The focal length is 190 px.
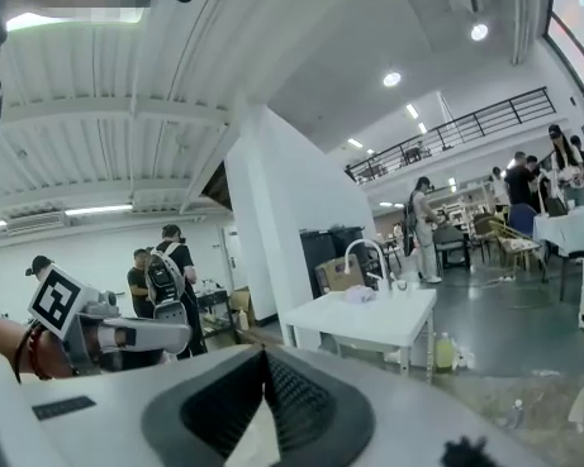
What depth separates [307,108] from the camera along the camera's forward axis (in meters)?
6.055

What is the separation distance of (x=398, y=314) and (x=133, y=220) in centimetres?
469.7

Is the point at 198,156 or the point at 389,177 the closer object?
the point at 198,156

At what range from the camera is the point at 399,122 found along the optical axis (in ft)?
20.841

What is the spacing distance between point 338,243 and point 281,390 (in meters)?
2.567

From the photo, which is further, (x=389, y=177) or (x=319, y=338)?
(x=389, y=177)

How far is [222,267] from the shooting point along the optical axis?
456.8 centimetres

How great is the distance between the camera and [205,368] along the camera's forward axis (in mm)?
74

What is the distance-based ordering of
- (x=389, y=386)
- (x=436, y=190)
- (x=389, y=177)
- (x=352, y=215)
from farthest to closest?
(x=389, y=177) → (x=436, y=190) → (x=352, y=215) → (x=389, y=386)

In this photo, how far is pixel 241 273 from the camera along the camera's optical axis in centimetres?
472.0

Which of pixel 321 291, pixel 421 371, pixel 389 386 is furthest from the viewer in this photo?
pixel 321 291

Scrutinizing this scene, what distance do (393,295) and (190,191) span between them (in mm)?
3424

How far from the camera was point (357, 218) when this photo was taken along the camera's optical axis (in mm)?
4139

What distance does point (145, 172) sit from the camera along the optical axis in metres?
2.471

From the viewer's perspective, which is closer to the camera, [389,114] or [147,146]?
[147,146]

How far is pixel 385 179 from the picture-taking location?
634.9 centimetres

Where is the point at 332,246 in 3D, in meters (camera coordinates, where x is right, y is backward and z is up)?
(0.467, -2.186, -0.142)

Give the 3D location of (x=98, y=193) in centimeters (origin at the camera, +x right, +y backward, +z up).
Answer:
(-301.3, -210.7, 71.9)

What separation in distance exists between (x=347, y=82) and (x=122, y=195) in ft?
22.041

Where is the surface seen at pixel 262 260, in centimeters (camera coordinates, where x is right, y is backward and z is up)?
(-36.8, -238.6, -33.9)

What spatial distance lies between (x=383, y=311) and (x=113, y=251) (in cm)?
476.0

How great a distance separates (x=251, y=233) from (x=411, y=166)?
5.914 m

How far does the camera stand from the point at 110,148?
168.8 cm
